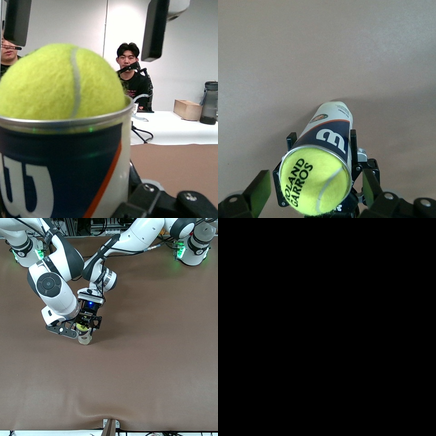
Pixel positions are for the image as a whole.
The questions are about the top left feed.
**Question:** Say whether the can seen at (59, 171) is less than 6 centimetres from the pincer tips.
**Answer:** No

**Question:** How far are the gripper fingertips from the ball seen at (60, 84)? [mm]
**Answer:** 106

